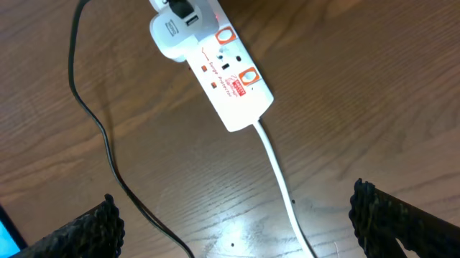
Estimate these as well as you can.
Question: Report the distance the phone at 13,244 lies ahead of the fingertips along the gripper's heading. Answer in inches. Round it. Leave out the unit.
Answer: 6

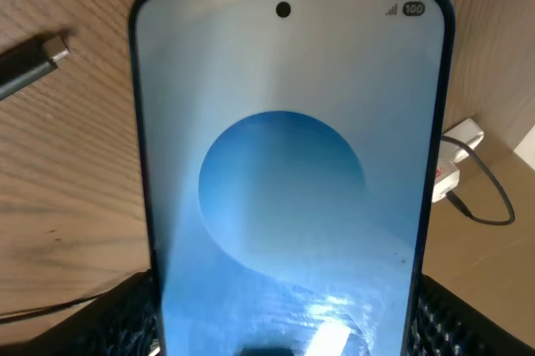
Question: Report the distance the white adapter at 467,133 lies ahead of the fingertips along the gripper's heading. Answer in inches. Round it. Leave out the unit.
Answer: 12

